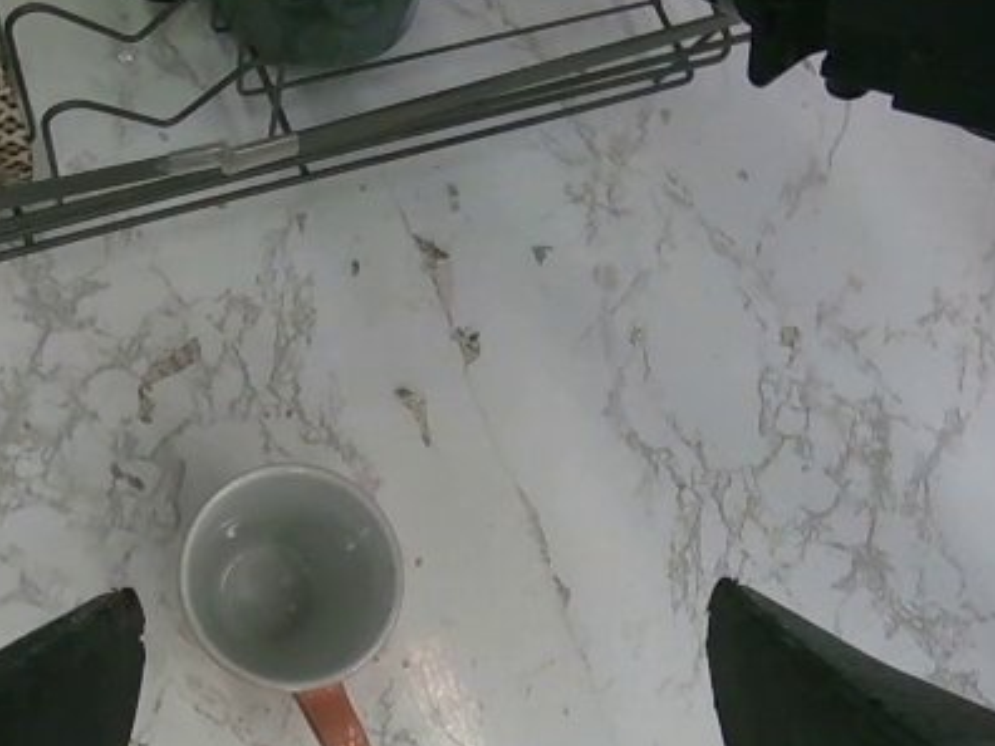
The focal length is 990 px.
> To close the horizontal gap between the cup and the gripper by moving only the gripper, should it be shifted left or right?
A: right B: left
B
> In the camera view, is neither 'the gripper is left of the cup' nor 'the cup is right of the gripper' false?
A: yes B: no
B
